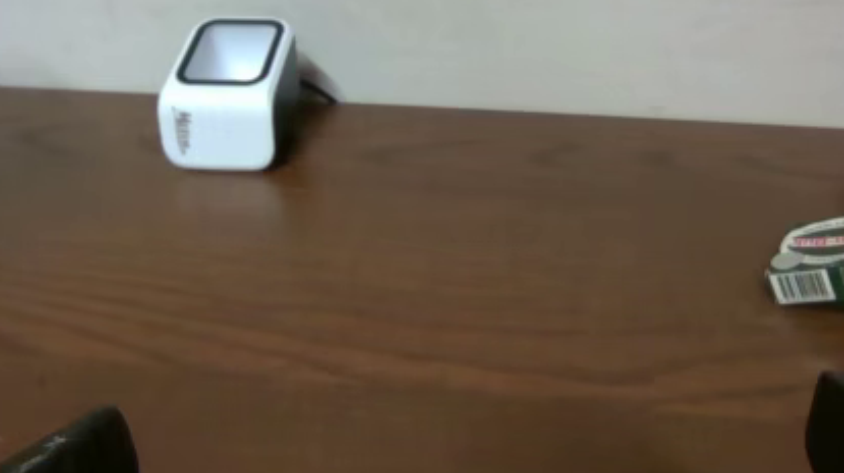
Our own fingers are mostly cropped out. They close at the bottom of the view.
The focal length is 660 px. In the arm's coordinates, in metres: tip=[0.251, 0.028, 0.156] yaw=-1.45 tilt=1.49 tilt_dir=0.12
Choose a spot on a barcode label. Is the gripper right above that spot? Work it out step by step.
Barcode label: pixel (802, 288)
Spot straight below the gripper: below the image
Error right in the image ≈ 0.193 m
Error up in the image ≈ 0.229 m
Image right, in the arm's axes = (cos(yaw), sin(yaw)) = (cos(-1.45), sin(-1.45)) = (0.121, -0.993)
Image up, in the arm's axes = (-sin(yaw), cos(yaw)) = (0.993, 0.121)
Move = error right · image right + error up · image up = 0.193 · (0.121, -0.993) + 0.229 · (0.993, 0.121) = (0.251, -0.164) m
Goal = tip + move = (0.251, 0.028) + (0.251, -0.164) = (0.502, -0.136) m
Distance to move = √(0.251² + (-0.164)²) = 0.300 m
Lined up (within 0.02 m)? 0.300 ≥ 0.02, so no
